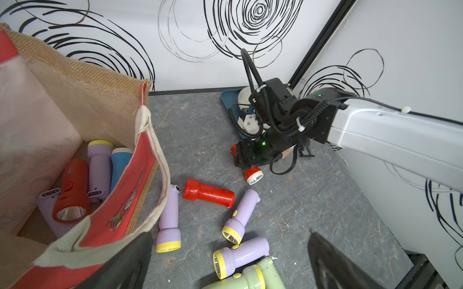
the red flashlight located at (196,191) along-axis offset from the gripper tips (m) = 0.220
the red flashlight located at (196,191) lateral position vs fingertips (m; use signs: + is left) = 0.074
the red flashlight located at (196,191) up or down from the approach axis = down
